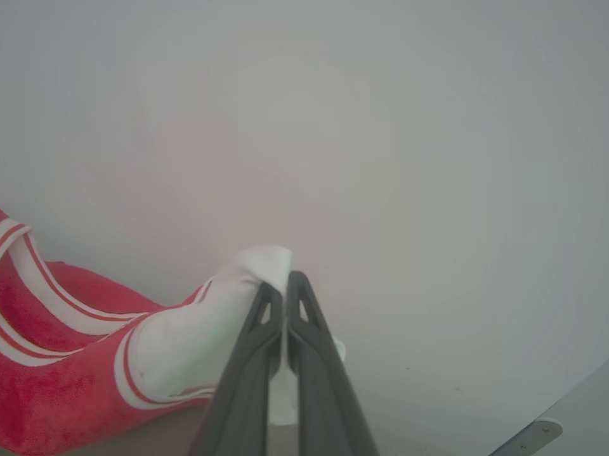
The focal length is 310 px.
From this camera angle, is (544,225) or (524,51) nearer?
(524,51)

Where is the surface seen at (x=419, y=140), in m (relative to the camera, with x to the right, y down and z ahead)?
(0.097, -0.074, 0.276)

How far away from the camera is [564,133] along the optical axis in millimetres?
259

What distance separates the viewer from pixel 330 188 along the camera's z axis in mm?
308

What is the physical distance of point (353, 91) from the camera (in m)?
0.264

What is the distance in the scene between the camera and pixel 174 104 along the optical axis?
293mm

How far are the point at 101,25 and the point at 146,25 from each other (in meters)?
0.047

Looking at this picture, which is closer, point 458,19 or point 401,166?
point 458,19

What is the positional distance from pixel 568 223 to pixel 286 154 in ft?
0.848

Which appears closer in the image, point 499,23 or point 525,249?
point 499,23

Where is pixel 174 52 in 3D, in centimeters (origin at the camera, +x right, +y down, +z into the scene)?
(-11.7, -15.8, 27.0)

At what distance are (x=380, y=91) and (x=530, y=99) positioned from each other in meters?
0.113

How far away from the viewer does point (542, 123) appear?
0.257 m

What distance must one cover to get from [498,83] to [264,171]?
205 millimetres

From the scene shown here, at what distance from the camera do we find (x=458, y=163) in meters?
0.280

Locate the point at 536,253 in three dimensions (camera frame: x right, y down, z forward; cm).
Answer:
(21.6, 2.3, 30.8)

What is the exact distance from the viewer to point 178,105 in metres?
0.293

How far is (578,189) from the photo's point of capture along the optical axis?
27.6 centimetres

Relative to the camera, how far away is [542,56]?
0.777ft

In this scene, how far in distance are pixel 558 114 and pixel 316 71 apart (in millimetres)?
192

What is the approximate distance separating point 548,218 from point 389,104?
0.573 ft
